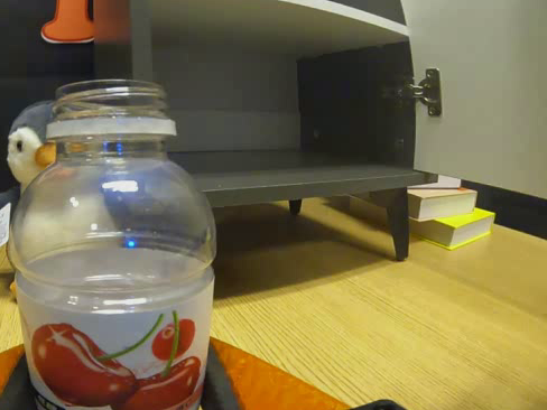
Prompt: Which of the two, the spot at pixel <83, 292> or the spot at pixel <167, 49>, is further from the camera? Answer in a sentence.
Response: Given the spot at pixel <83, 292> and the spot at pixel <167, 49>, the farther one from the lens is the spot at pixel <167, 49>.

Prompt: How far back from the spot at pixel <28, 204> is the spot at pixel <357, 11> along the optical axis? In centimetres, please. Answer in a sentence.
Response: The spot at pixel <357, 11> is more remote from the camera than the spot at pixel <28, 204> by 24.3 cm.

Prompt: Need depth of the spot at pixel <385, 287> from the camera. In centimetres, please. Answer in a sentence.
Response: Measured from the camera, the spot at pixel <385, 287> is 40.0 cm away.

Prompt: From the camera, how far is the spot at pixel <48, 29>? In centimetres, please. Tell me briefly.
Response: The spot at pixel <48, 29> sits 47.5 cm from the camera.

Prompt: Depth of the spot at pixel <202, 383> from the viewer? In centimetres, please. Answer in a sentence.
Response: The camera depth at the spot at pixel <202, 383> is 11.7 cm.

